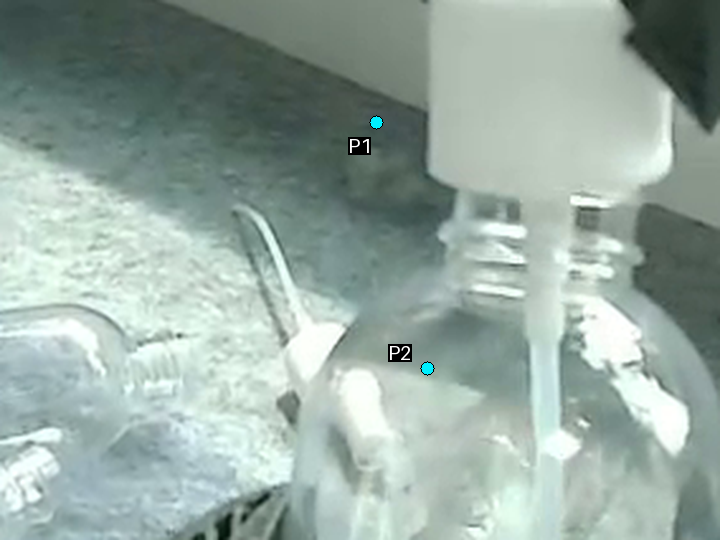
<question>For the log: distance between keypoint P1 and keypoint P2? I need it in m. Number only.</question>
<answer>0.434</answer>
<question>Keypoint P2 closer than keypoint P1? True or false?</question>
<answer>True.</answer>
